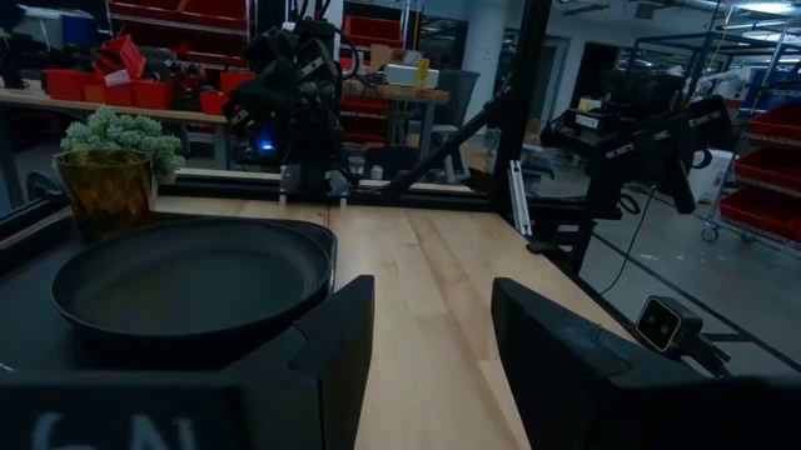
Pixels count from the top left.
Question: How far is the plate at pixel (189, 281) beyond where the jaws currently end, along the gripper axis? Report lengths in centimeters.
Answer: 28.7 cm.

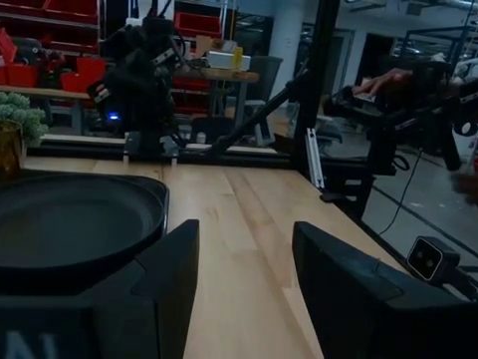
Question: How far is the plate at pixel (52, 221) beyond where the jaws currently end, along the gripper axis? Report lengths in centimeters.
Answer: 29.2 cm.

